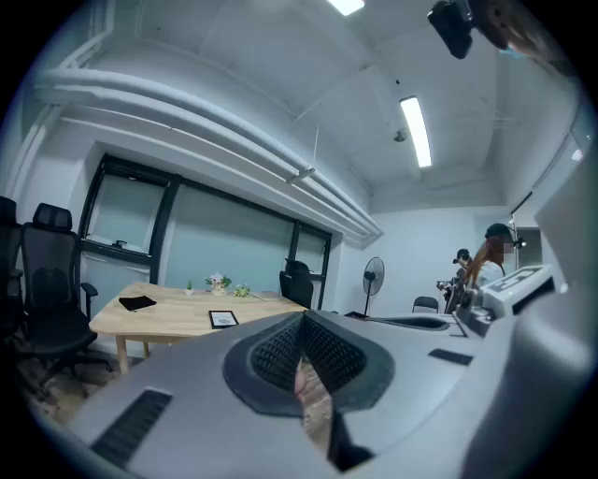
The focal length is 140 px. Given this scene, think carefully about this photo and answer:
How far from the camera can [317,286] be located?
2.52 metres

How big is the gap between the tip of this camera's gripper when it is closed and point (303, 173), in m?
1.36

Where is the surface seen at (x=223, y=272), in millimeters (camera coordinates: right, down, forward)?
(-922, 387, 1523)

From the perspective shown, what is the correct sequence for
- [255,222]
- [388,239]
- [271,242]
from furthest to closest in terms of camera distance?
[388,239] → [271,242] → [255,222]

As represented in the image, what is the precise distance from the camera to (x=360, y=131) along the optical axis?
1.83 meters

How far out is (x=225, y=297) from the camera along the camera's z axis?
41.01 inches

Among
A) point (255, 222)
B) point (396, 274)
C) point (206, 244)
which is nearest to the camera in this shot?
point (206, 244)

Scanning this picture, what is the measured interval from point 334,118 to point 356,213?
1.56m

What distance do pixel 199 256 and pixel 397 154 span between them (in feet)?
11.38

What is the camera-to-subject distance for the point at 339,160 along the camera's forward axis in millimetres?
2390

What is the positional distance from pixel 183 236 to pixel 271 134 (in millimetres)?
1553

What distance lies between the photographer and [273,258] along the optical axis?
1975 mm

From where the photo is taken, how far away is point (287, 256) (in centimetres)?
213.1

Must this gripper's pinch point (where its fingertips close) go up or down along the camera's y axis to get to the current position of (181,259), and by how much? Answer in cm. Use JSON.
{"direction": "down", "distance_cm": 15.4}

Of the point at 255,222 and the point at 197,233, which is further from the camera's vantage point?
the point at 255,222

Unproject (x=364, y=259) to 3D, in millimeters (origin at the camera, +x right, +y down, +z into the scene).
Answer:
(1435, 440, 3000)

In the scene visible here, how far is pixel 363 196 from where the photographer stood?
2.97 m

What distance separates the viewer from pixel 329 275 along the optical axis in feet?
8.33

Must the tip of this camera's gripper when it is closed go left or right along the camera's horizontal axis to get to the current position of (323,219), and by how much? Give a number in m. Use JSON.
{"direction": "right", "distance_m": 0.351}

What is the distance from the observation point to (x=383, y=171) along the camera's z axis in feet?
8.56

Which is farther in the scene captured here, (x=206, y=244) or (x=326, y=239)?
(x=326, y=239)

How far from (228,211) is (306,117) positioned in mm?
1841

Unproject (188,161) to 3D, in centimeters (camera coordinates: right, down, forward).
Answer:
(-102.8, -71.8, 97.3)

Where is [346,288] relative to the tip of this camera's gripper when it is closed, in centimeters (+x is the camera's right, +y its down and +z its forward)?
(88.3, 91.1, 253.1)

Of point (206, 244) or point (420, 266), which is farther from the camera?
point (420, 266)

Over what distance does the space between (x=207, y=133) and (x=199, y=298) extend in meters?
1.28

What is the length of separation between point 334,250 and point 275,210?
133.9cm
